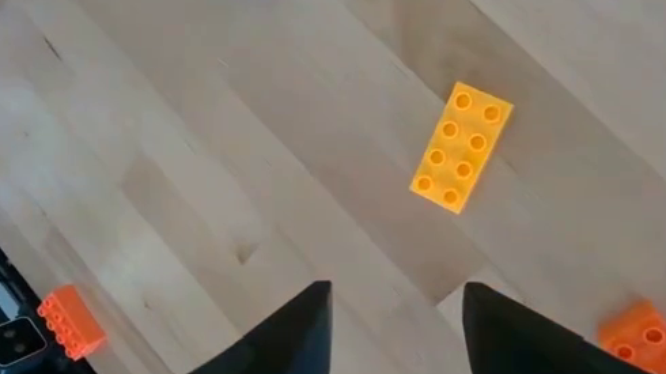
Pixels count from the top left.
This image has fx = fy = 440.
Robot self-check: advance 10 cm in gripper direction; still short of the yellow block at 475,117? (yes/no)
Yes
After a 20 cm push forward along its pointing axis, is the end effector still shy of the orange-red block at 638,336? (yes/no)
No
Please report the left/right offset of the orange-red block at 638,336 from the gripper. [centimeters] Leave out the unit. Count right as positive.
13.5
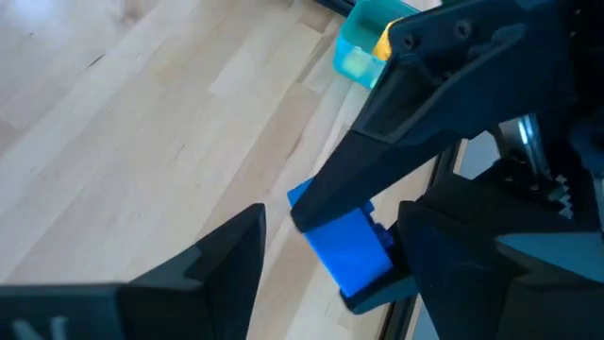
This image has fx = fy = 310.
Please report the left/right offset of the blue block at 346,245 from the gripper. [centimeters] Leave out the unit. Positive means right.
0.4
